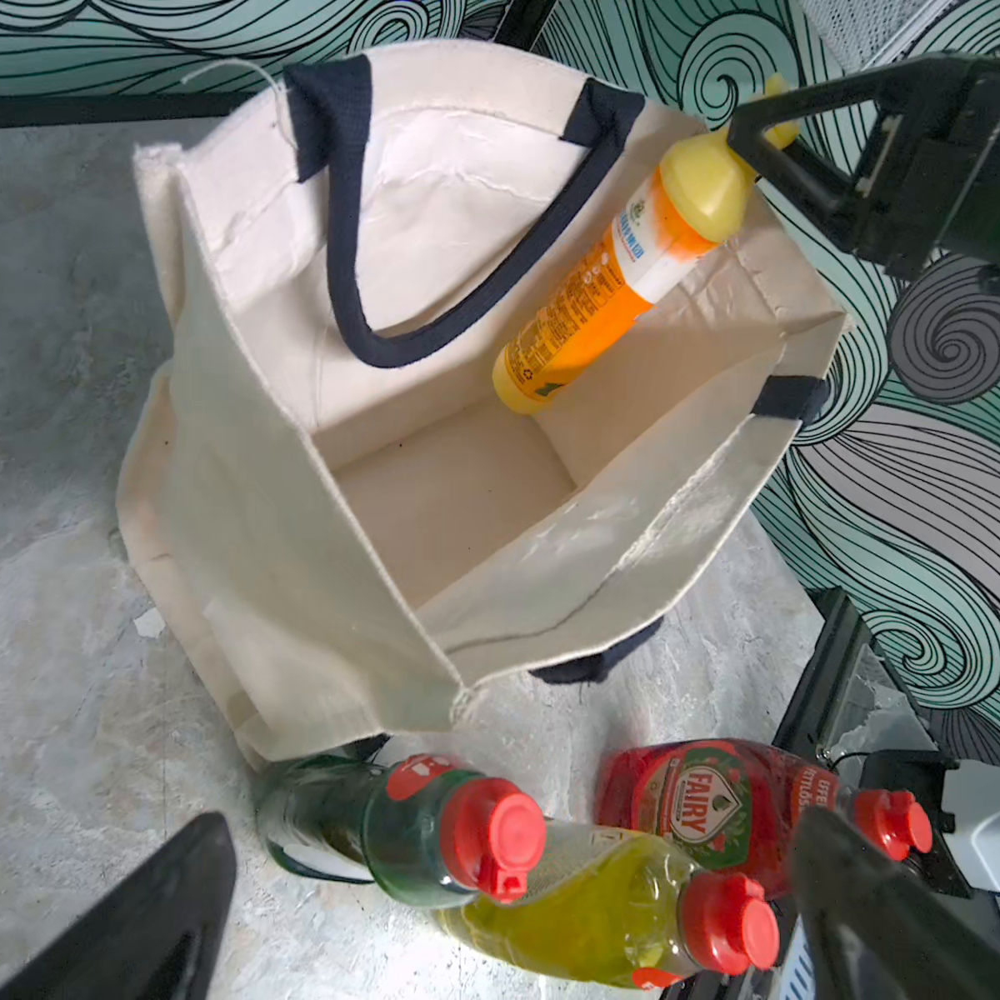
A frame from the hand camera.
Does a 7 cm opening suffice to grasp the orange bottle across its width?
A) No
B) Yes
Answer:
B
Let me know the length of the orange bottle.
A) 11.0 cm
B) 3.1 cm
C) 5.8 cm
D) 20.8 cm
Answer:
D
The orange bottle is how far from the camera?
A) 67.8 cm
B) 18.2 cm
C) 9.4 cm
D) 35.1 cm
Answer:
D
